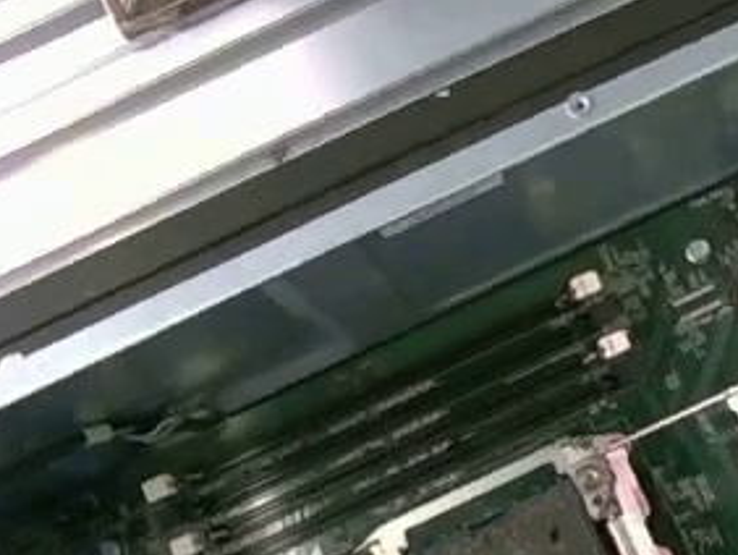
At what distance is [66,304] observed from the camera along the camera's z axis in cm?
20.1

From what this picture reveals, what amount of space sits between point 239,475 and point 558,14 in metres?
0.20

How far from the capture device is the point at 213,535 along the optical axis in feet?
1.09

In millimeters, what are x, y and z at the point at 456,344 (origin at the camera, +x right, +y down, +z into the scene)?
(29, 22, 336)

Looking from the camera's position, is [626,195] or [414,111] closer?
[414,111]

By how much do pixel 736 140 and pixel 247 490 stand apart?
186 millimetres

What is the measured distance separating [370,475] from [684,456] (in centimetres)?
10.1

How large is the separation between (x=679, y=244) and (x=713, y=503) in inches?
3.34

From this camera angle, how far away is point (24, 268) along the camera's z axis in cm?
39.5

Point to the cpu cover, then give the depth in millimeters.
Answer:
(731, 509), 313 millimeters

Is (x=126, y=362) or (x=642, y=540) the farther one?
(x=642, y=540)

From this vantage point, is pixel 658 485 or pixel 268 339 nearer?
pixel 268 339

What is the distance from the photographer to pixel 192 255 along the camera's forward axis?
19.9cm

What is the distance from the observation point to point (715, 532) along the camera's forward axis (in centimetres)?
31.2

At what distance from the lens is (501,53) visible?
1.245 feet

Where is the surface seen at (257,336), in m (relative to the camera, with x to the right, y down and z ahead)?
(-0.029, 0.016, 0.287)

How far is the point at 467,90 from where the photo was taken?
0.20 metres

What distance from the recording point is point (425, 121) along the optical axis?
196 mm
